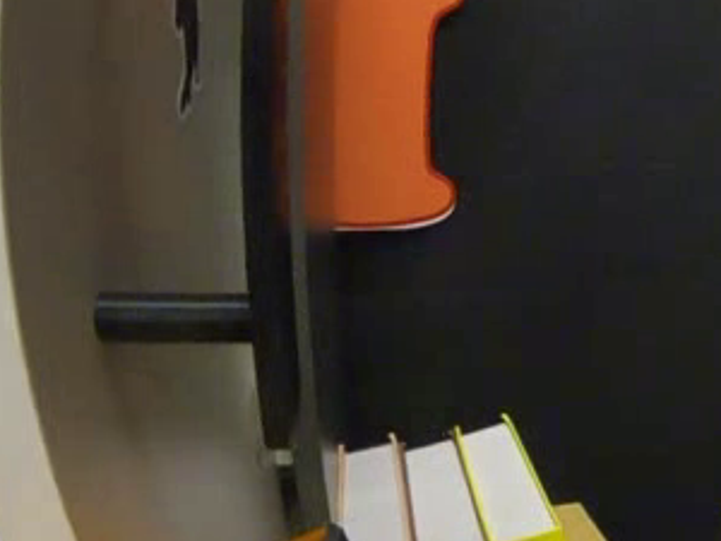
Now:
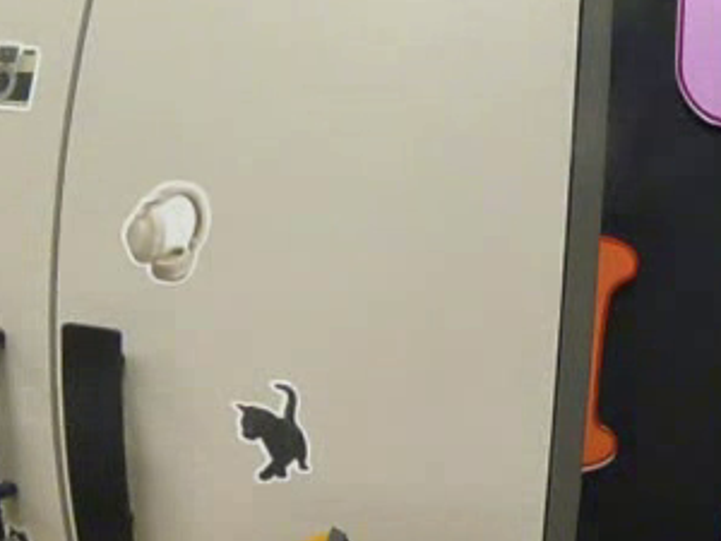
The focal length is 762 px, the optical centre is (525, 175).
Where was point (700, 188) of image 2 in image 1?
out of view
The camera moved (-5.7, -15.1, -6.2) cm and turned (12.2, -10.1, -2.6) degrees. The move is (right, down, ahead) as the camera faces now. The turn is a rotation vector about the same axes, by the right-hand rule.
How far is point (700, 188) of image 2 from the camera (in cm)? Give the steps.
In image 1: out of view, so can't triangulate
Depth ≈ 85.2 cm
